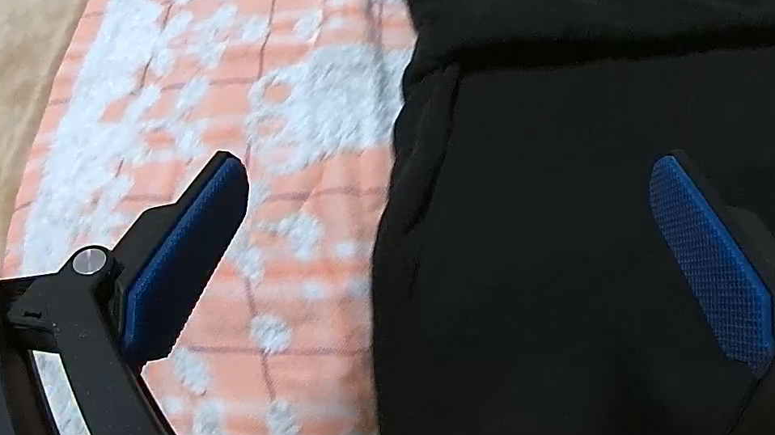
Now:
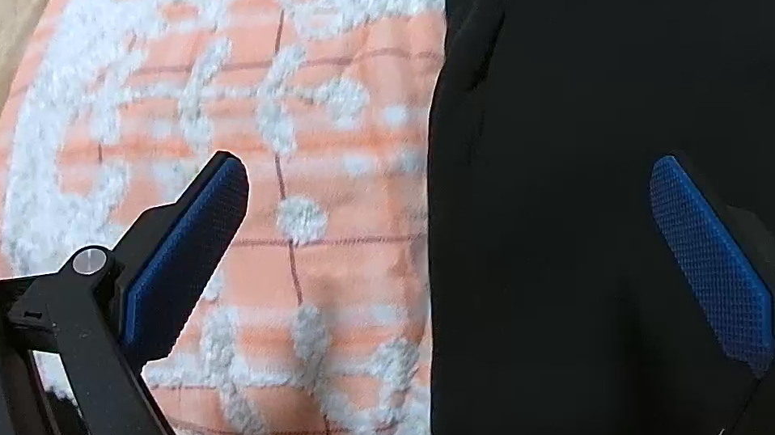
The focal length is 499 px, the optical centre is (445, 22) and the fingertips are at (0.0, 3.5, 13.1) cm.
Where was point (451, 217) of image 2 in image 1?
[393, 337]
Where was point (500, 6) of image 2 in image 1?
[440, 148]
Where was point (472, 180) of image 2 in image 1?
[409, 311]
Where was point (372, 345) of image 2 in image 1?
[333, 434]
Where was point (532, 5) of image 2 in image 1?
[473, 141]
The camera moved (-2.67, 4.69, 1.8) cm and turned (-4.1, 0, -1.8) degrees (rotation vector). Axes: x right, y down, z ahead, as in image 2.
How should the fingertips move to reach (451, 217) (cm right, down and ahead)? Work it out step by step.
Same point in image 1: (393, 337)
Lens distortion: too large to triangulate
Depth ~ 15.3 cm
Right of the camera ~ 0.2 cm
Down from the camera ~ 6.3 cm
Offset = (right, down, depth) - fingertips = (0.2, 6.3, 15.3) - (0.0, 3.5, 13.1) = (0.2, 2.8, 2.2) cm
Is that point where the fingertips would close? no
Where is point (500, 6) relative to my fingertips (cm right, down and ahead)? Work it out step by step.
Same point in image 1: (440, 148)
Lens distortion: small
Corrected for the turn = (440, 148) rotated by (4.1, 0, 1.8) degrees = (437, 110)
Disparity in y = 110 - 6 = 104 px
Pixels from centre = 110 - 22 = 88 px
Depth = (focal length * move down - pixels from centre * move ahead) / disparity = (499 * 4.69 - 88 * 1.8) / 104 = (2340.31 - 158.4) / 104 = 2181.91 / 104 = 21.0 cm
Right of the camera = (x - centre x) * depth / focal length = (500 - 445) * 21.0 / 499 = 2.3 cm
Down from the camera = (y - centre y) * depth / focal length = (6 - 22) * 21.0 / 499 = -0.7 cm
Offset = (right, down, depth) - fingertips = (2.3, -0.7, 21.0) - (0.0, 3.5, 13.1) = (2.3, -4.2, 7.9) cm
Is that point where the fingertips would close? no
